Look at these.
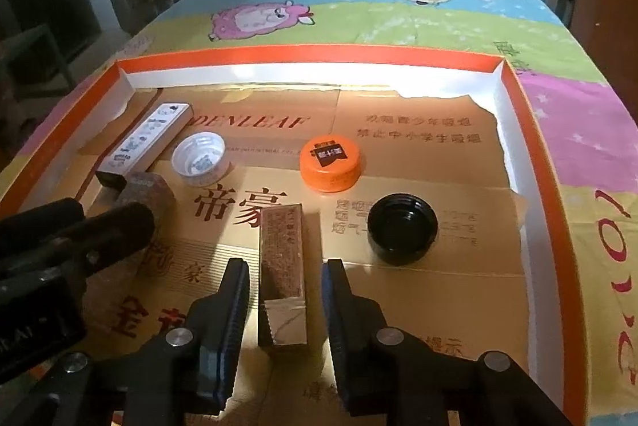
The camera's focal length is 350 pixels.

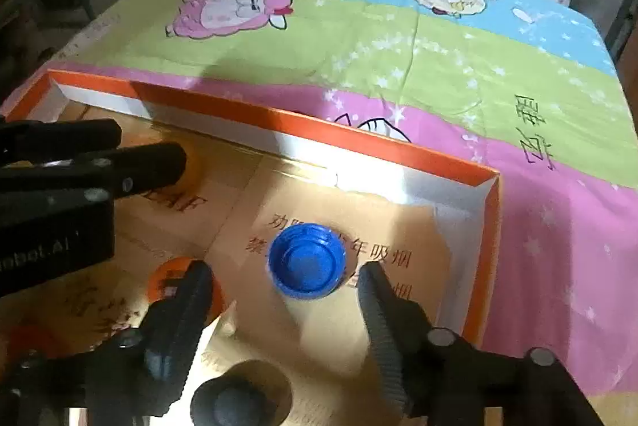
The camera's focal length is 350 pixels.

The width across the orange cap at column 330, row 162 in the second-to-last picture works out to 3.0 cm.
